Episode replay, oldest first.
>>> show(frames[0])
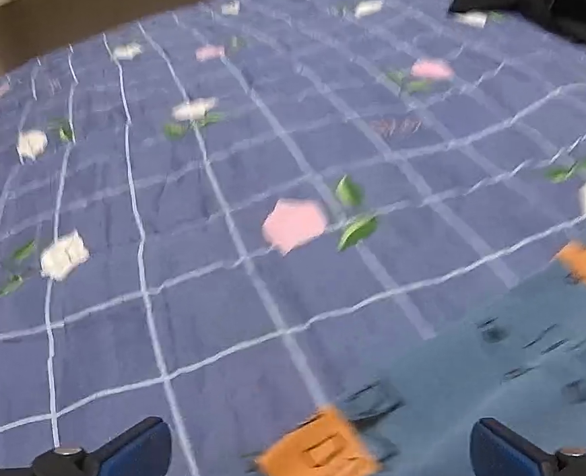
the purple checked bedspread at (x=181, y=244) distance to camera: 336 millimeters.
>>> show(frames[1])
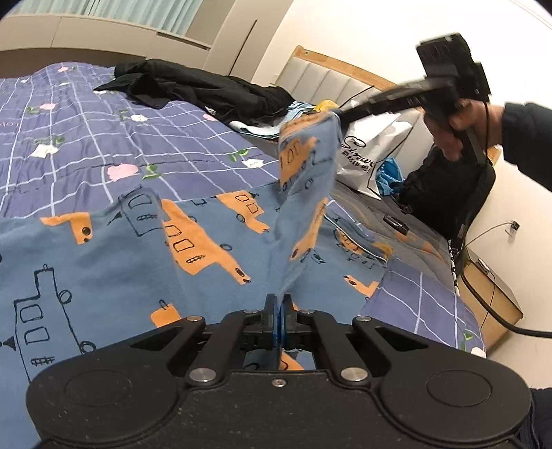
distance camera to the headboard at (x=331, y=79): 1390 millimeters.
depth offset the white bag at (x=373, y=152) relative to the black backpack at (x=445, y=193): -115 millimeters.
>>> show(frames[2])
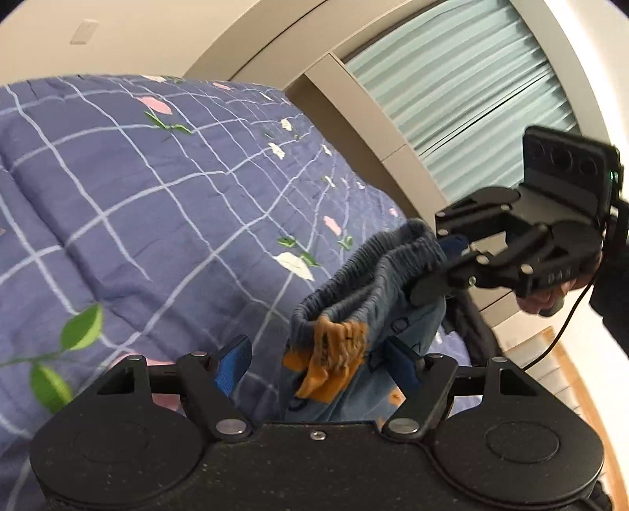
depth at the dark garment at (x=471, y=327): 1023 millimeters.
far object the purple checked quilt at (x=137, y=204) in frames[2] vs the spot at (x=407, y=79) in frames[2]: The spot at (x=407, y=79) in frames[2].
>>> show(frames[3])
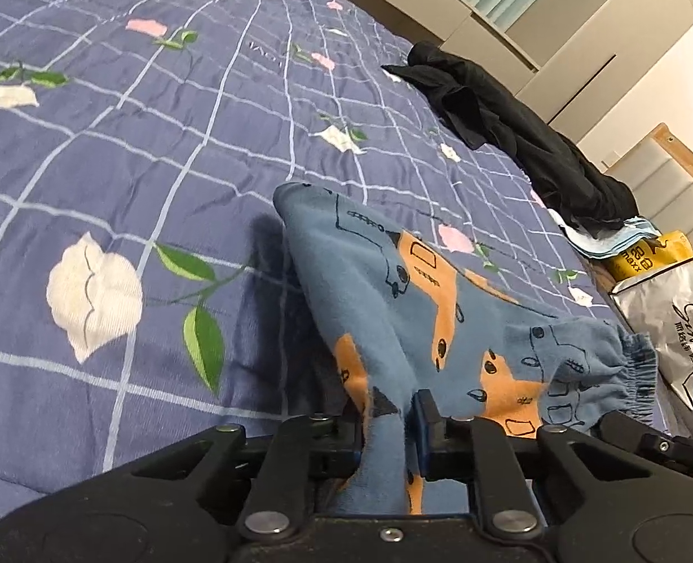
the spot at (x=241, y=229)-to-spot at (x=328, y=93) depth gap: 253 millimeters.
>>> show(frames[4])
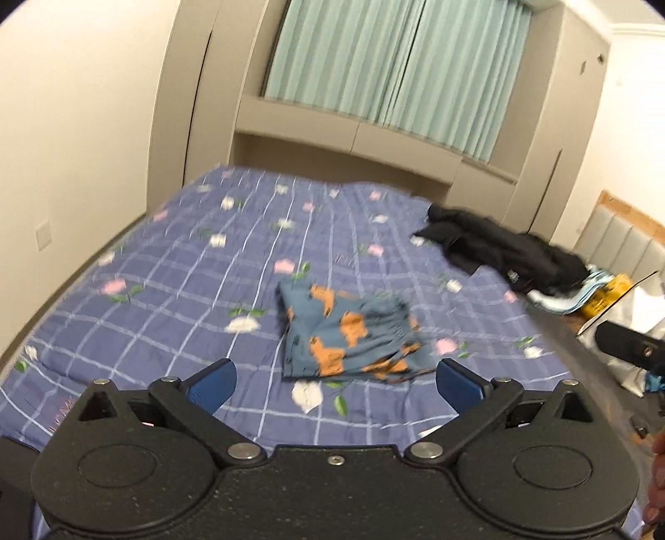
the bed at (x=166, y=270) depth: 520 millimeters.
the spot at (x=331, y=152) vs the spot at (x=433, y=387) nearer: The spot at (x=433, y=387).
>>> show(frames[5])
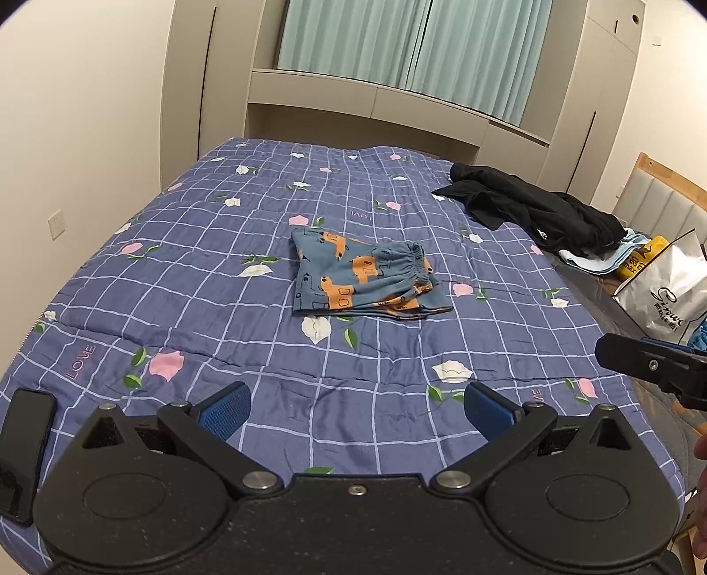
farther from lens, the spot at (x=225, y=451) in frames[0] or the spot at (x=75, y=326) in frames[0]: The spot at (x=75, y=326) in frames[0].
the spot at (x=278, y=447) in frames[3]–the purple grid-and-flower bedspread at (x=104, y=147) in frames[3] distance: 191 millimeters.
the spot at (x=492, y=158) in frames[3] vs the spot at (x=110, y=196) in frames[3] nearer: The spot at (x=110, y=196) in frames[3].
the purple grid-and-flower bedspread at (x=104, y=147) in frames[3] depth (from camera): 193 millimeters.
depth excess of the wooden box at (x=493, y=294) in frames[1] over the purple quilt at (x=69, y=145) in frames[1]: 672 millimeters.
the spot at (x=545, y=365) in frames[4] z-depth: 551 millimeters.
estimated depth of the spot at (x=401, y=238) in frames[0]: 315 millimeters.
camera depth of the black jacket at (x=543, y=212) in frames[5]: 983 millimeters.
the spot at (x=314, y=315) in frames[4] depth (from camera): 493 millimeters.
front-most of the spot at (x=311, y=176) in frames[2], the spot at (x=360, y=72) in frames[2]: The spot at (x=311, y=176) in frames[2].
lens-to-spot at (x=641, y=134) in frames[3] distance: 1667 millimeters.
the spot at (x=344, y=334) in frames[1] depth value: 84 millimeters.
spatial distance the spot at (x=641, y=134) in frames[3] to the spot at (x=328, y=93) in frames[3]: 1998 millimeters.
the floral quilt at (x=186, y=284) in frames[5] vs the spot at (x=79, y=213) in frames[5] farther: The spot at (x=79, y=213) in frames[5].
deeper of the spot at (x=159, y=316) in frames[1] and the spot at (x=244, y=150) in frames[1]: The spot at (x=244, y=150) in frames[1].
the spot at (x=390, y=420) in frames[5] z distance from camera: 345 millimeters.
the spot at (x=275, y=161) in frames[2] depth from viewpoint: 459 millimeters.
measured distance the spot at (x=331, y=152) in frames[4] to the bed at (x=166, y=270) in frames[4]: 1532 millimeters.
